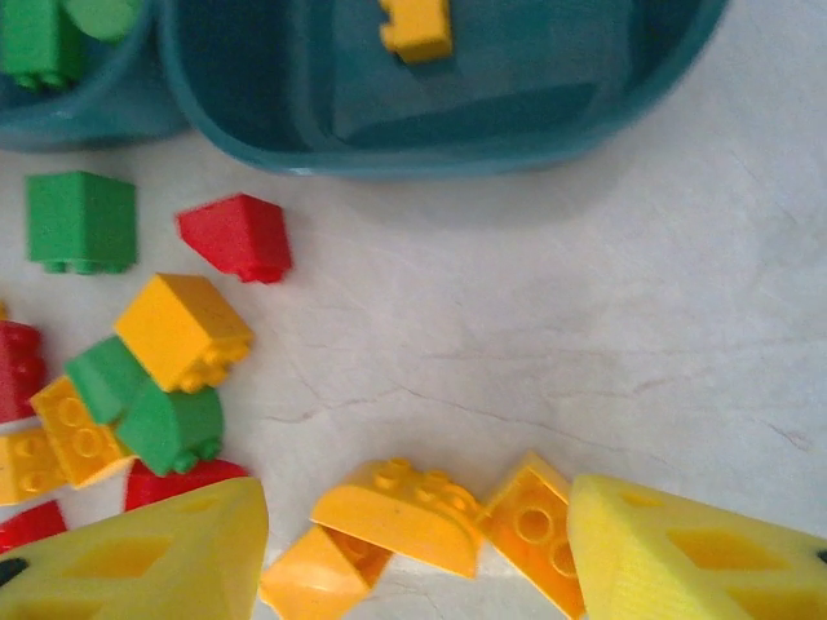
[request] In top-left-origin pixel coordinates, would checking whether the y of the yellow lego at (416, 29) exceeds the y of the green brick at (80, 222) return true?
a. no b. yes
[reply] a. no
[request] Which of the green brick at (80, 222) or the yellow lego at (416, 29) sits with a smaller gap to the image's upper border?
a. the yellow lego b. the green brick
[reply] a. the yellow lego
[request] If a tool sweeps the yellow lego at (416, 29) leftward in the camera image, does the yellow lego at (416, 29) get closer to the green brick at (80, 222)?
a. no b. yes
[reply] b. yes
[request] Horizontally in the camera view, the space between the green brick at (80, 222) and the yellow lego at (416, 29) lies on which side of the yellow lego at (416, 29), right or left?
a. left b. right
[reply] a. left
